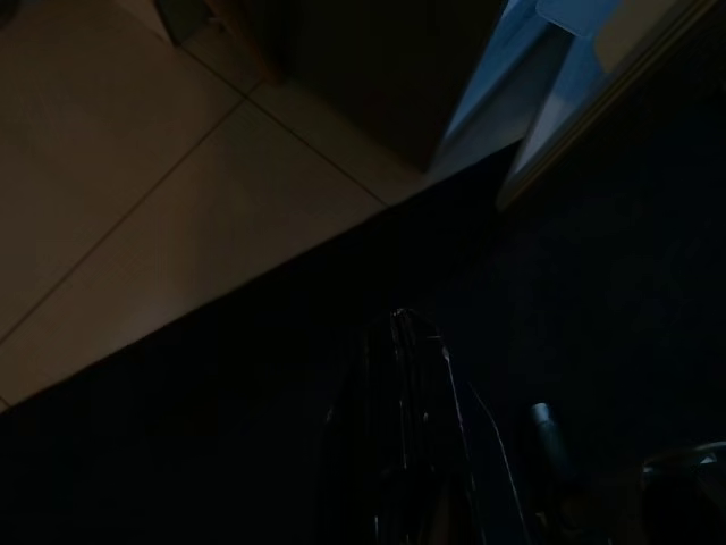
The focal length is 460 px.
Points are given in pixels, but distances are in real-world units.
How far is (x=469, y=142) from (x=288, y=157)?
0.311 meters

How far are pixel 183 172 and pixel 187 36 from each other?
0.836 feet

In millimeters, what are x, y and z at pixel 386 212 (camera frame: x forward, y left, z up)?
(757, -29, 102)

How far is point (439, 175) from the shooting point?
770 millimetres

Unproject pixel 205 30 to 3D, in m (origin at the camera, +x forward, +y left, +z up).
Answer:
(0.807, 0.295, 0.440)

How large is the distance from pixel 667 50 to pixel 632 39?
36 millimetres

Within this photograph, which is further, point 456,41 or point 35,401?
point 35,401

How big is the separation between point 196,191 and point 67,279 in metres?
0.250

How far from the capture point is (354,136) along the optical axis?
2.567ft

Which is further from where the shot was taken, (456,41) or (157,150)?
(157,150)

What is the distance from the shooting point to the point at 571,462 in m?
0.643

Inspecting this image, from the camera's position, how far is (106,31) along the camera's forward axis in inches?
31.67

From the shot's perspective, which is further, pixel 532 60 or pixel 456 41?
pixel 532 60

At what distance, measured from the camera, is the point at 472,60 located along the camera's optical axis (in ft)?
1.514

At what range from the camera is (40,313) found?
707 millimetres

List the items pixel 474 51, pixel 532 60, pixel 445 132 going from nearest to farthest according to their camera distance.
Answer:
pixel 474 51
pixel 445 132
pixel 532 60

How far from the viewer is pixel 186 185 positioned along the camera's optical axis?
0.762 meters

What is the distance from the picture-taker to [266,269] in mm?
732

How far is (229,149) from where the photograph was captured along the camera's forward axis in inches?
30.58

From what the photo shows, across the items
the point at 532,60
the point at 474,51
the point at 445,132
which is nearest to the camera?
the point at 474,51

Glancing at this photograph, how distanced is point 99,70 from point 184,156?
22.9cm

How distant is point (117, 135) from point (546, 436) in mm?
843

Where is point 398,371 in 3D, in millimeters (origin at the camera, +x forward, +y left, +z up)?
(79, -5, -17)
